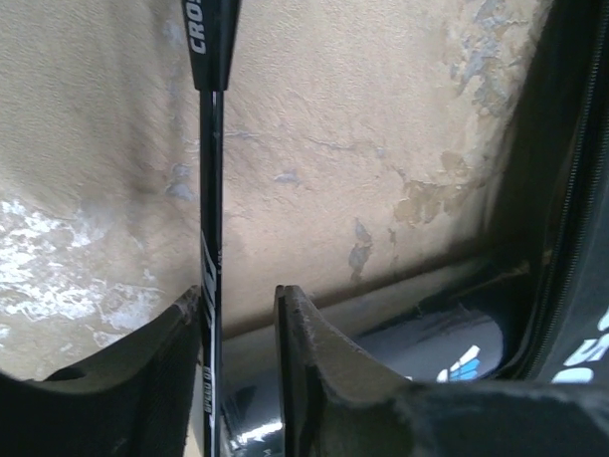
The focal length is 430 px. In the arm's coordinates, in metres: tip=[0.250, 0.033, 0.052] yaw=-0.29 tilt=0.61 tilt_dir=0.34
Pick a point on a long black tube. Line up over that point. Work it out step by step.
Long black tube: at (210, 98)
Spot straight below the gripper: (202, 239)
Offset right in the picture ~ -0.010 m
Offset up in the picture ~ 0.067 m
Picture right, in the arm's axes = (cos(yaw), sin(yaw)) = (cos(-0.29), sin(-0.29)) = (0.958, -0.286)
Picture up, in the arm's axes = (-sin(yaw), cos(yaw)) = (0.286, 0.958)
Move = offset right * picture right + offset up * picture up = -0.010 * (0.958, -0.286) + 0.067 * (0.286, 0.958) = (0.010, 0.067) m
Target = tip + move = (0.250, 0.033) + (0.010, 0.067) = (0.260, 0.100) m
Distance to move = sqrt(0.010**2 + 0.067**2) = 0.068 m
Lined up already (within 0.02 m)? 0.068 >= 0.02, so no
